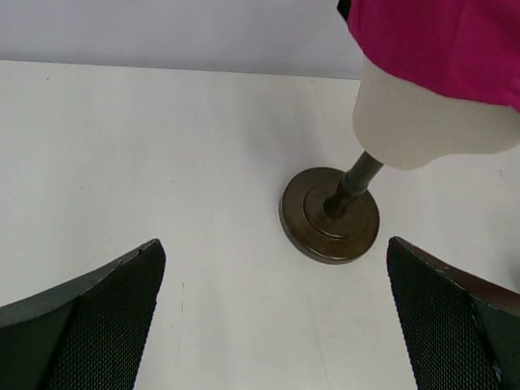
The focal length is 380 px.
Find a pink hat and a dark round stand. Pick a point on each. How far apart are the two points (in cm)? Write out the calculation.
Pink hat: pixel (492, 36), depth ≈ 20.3 cm
Dark round stand: pixel (329, 217), depth ≈ 52.6 cm
Gap across the image ≈ 12.1 cm
Depth gap = 52.6 − 20.3 = 32.3 cm
Distance = √(gap across the image² + depth gap²) = √(12.1² + 32.3²) = 34.5 cm
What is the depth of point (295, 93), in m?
0.67
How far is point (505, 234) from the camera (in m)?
0.62
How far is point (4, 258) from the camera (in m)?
0.43
